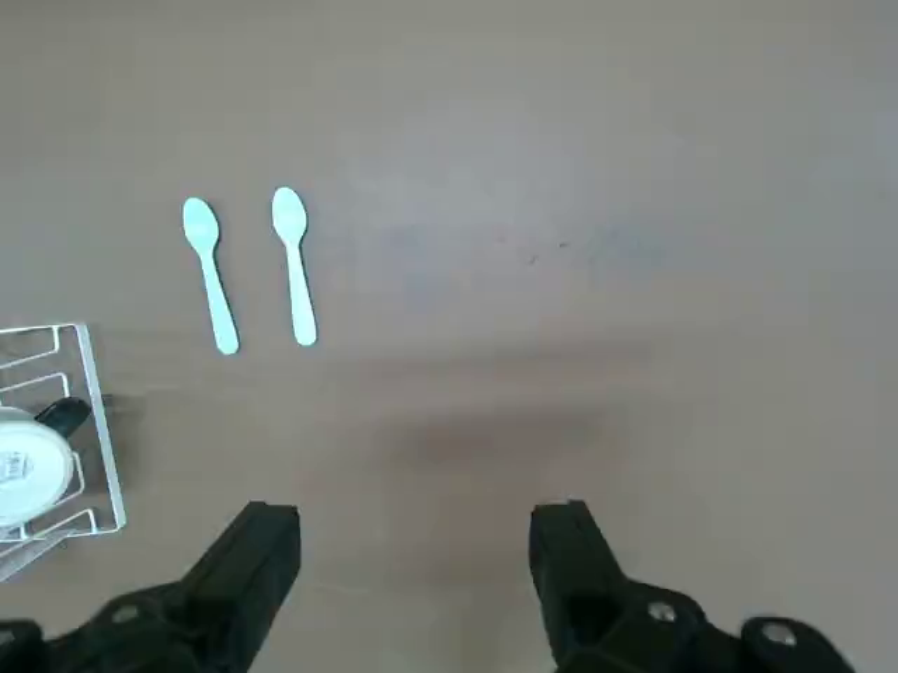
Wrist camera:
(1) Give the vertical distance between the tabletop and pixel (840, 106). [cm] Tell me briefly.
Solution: Its height is 0.0 cm.
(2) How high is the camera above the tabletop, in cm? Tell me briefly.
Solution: It's 55.3 cm up.
